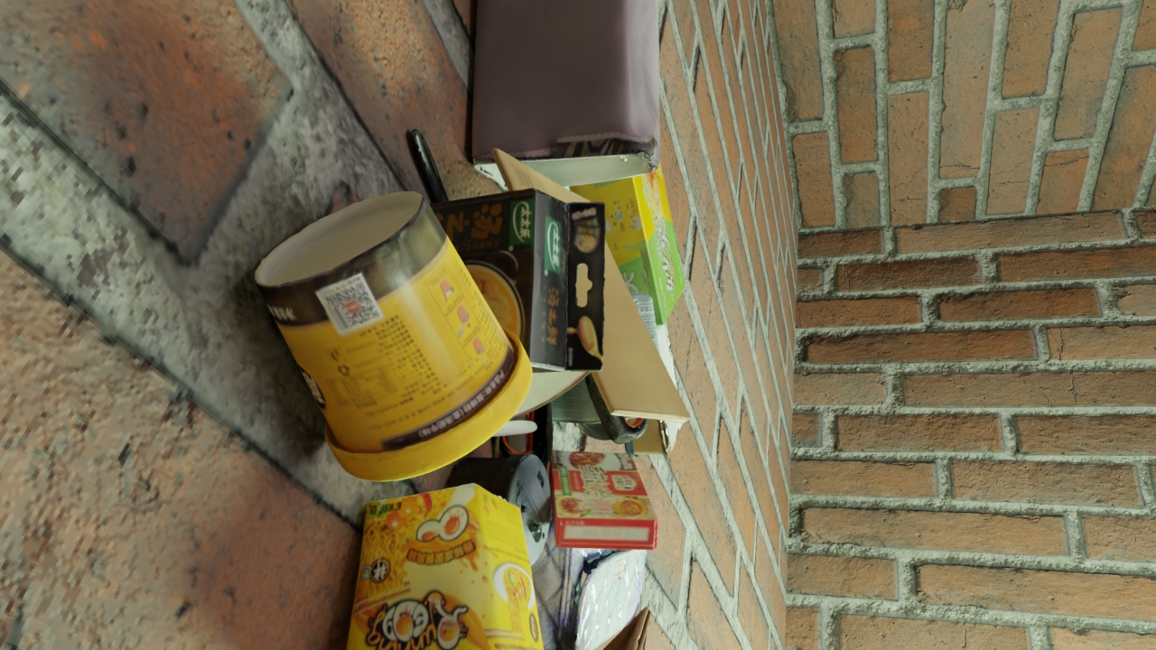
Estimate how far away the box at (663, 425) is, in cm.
101.0
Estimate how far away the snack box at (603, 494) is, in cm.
67.3
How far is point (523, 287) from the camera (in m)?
0.515
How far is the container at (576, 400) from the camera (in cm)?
76.0
